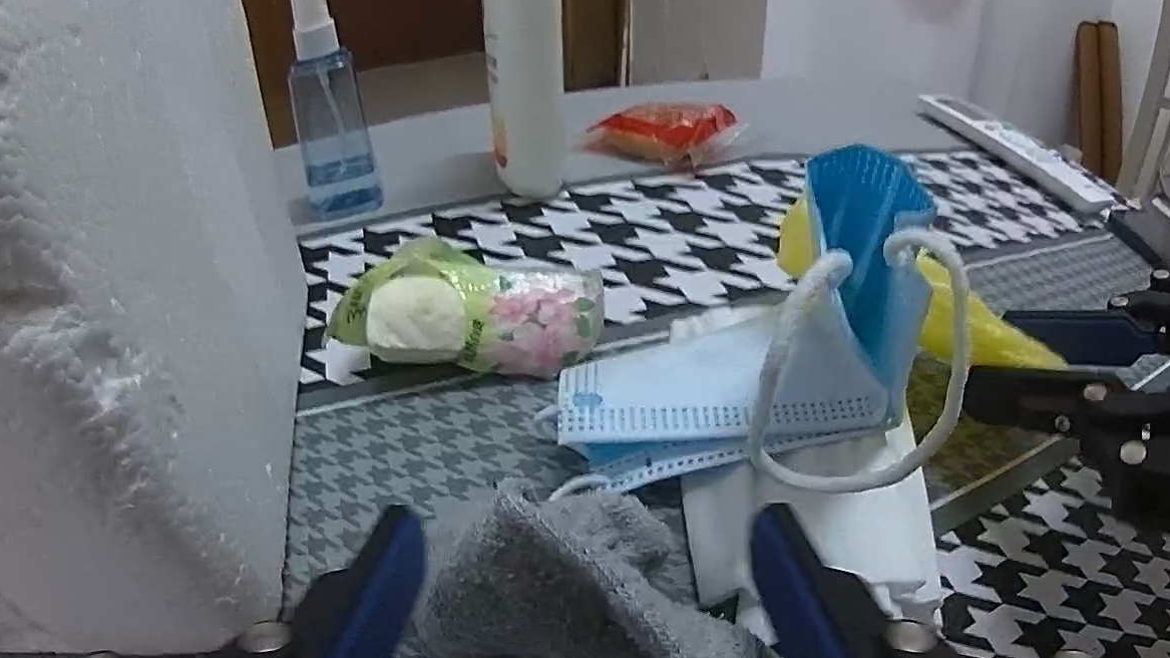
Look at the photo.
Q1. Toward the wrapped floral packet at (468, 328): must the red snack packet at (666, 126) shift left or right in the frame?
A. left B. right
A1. A. left

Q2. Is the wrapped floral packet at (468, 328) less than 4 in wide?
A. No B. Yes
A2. B. Yes

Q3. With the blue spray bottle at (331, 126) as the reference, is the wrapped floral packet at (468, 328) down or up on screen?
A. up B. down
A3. B. down

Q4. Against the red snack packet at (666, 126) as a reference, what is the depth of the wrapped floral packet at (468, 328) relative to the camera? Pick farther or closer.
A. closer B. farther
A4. A. closer

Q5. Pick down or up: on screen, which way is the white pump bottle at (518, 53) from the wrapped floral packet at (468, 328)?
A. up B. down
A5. A. up

